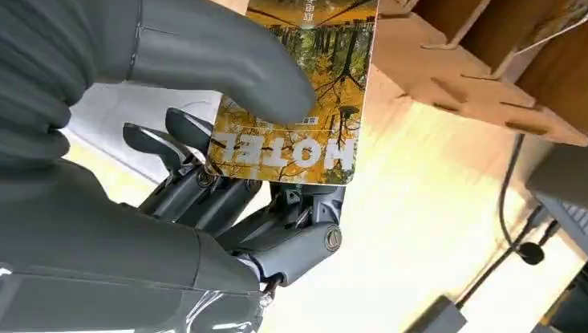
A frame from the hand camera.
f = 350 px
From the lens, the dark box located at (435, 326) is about 374 millimeters away.
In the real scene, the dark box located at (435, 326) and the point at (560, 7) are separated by 337 millimeters, point to point.
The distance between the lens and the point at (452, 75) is 184 millimeters.
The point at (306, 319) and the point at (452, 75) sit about 249 millimeters from each other.
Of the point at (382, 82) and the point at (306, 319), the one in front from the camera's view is the point at (382, 82).
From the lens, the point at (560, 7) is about 146 millimeters away.
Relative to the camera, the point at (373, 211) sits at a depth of 305 millimeters.
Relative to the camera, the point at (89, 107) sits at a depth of 201 millimeters.
